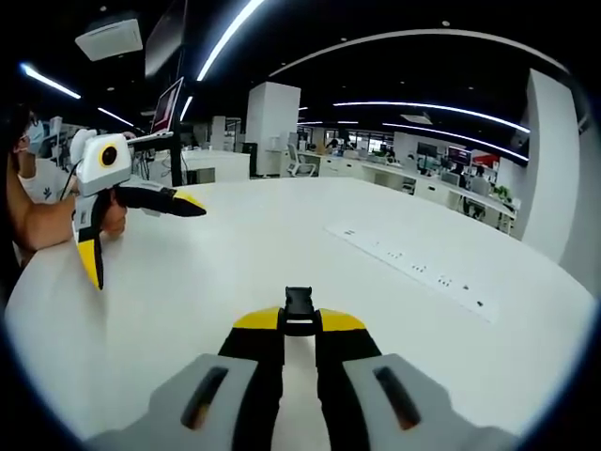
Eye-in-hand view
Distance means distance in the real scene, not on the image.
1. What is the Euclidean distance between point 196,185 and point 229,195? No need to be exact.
7 in
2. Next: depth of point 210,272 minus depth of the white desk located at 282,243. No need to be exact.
-3 in
